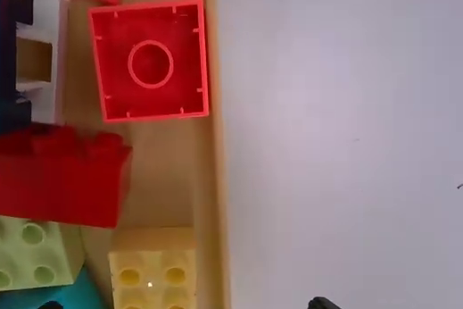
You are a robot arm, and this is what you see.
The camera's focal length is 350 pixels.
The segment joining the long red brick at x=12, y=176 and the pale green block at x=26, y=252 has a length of 34 mm.
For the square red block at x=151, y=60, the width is 31 mm.
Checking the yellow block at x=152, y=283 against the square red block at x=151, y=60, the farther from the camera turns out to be the yellow block.
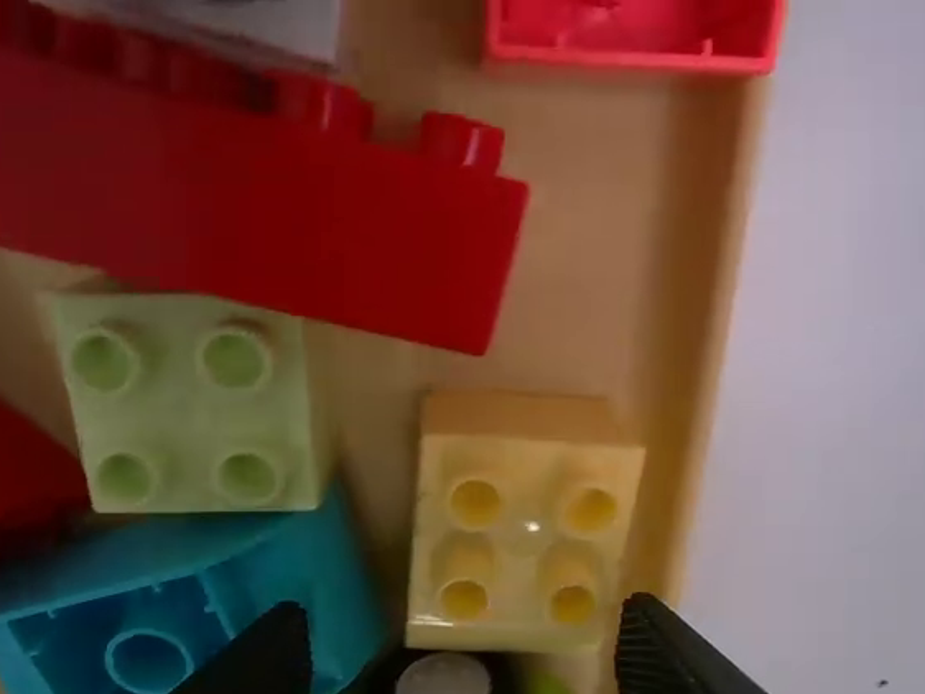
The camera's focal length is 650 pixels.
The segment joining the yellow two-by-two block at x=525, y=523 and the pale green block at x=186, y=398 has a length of 50 mm.
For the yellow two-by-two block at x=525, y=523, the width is 32 mm.
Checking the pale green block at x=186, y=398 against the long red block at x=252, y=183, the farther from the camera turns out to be the pale green block.
